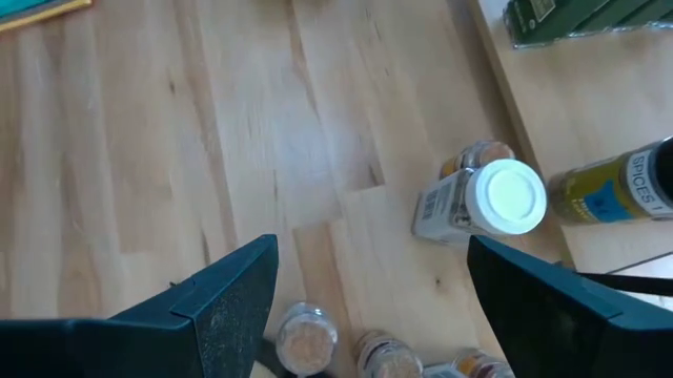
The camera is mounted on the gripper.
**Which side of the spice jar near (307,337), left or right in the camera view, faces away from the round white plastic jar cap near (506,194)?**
left

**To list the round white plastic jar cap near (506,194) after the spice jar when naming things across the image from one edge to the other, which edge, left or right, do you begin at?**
left

